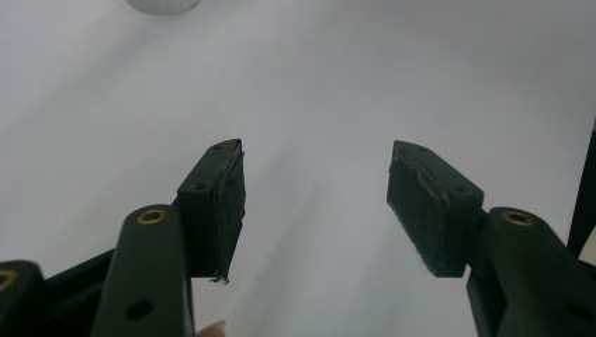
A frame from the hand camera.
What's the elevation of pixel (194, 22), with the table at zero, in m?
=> 0.000 metres.
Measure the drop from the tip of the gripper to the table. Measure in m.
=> 0.070 metres.
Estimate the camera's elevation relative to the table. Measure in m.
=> 0.171 metres.
